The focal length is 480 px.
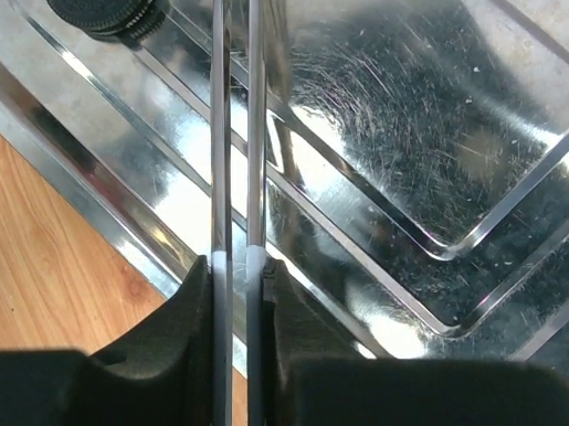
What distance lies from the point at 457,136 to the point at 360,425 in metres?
0.171

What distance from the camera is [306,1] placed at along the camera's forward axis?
0.190 meters

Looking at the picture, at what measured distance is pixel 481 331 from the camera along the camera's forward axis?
186mm

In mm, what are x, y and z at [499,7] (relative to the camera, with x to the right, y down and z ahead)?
(82, -78, 182)

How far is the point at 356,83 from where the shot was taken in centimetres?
18.9

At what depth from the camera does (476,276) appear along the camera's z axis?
18.6 cm

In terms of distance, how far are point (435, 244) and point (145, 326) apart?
0.424 ft

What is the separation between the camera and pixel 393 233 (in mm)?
189

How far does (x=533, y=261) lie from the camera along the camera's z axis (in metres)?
0.183

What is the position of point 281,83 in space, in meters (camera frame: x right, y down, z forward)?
(-0.001, -0.052, 0.192)

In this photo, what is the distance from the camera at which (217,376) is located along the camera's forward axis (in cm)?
11.3

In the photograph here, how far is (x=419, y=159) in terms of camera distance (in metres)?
0.187

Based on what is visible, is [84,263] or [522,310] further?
[84,263]

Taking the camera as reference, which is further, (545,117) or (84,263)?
(84,263)

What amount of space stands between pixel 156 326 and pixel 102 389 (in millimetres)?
49

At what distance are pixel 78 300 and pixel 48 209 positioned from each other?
4.3cm

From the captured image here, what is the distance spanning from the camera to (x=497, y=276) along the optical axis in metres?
0.185

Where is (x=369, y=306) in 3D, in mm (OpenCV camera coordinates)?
(34, 37, 191)

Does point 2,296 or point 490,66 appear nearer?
point 490,66

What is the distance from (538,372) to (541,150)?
17.0 cm

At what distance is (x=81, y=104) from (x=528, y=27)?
0.600ft
